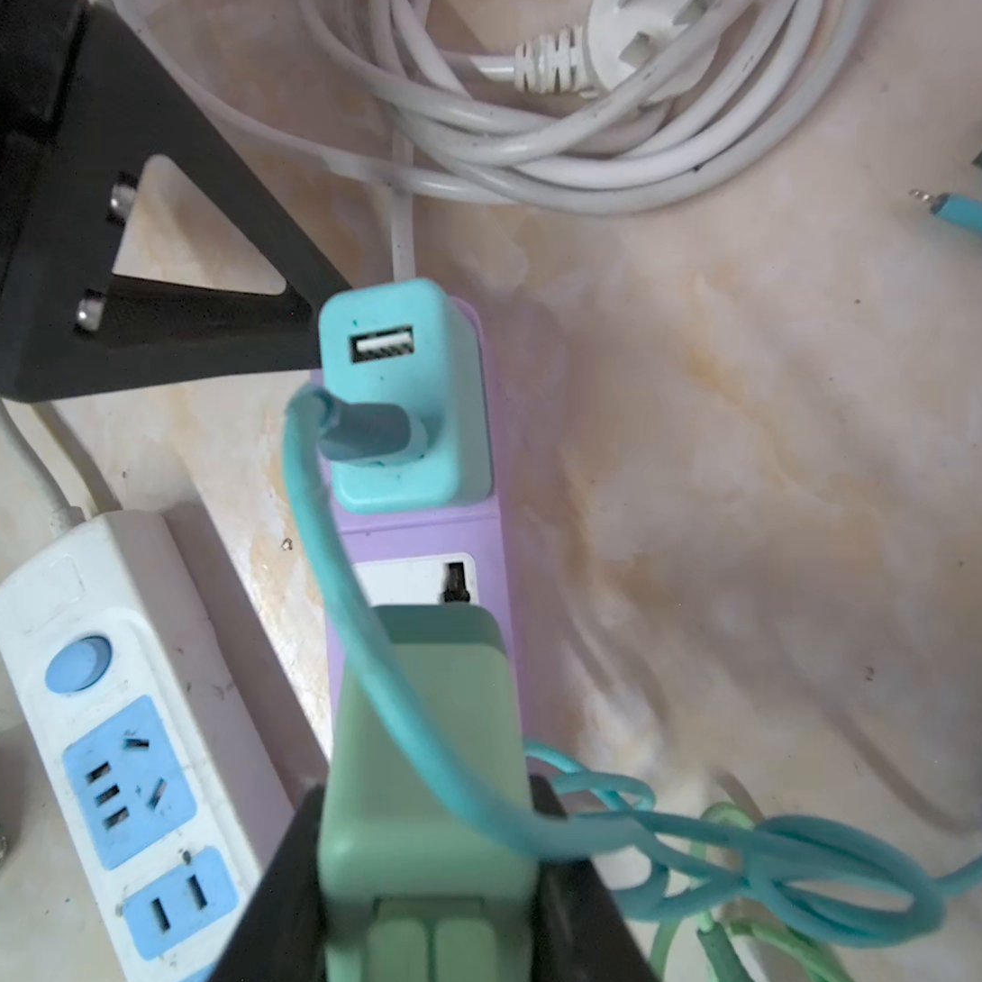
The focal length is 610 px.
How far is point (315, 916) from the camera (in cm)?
7.3
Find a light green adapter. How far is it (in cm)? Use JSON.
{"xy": [430, 893], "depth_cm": 6.8}
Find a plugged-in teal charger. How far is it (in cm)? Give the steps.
Position in the image: (400, 349)
Edge pixels: (393, 283), (415, 510)
Apparent span = sqrt((415 - 393)^2 + (510 - 283)^2) = 228 px
True span ≈ 4.0 cm
Depth = focal length * true span / apparent span = 610 * 4.0 / 228 = 10.7 cm
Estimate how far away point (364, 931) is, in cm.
6.8
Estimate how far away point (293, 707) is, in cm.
19.1
